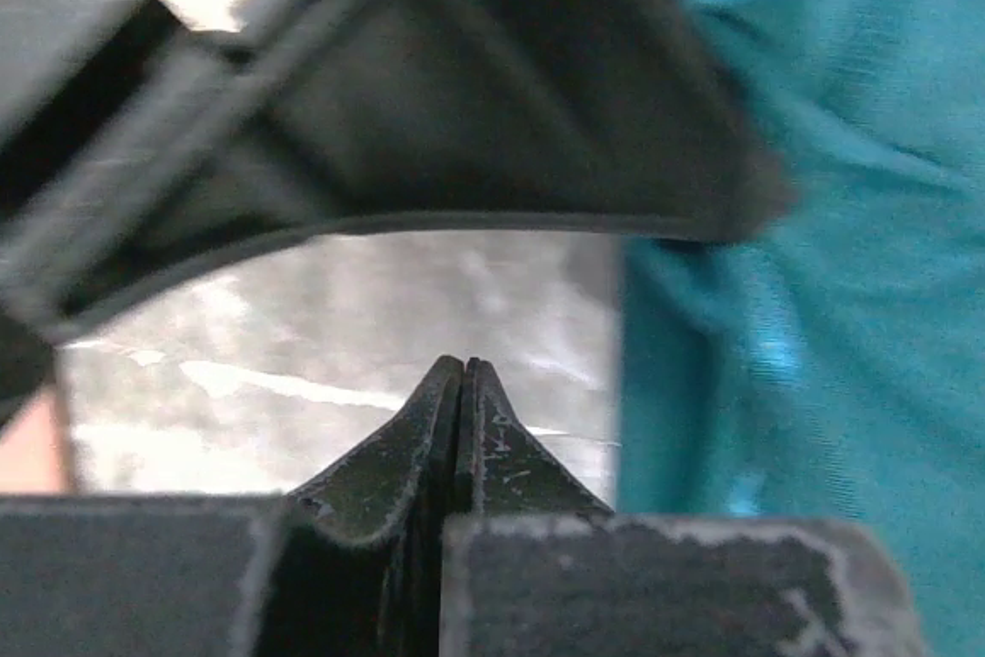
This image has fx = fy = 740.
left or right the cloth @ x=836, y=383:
Right
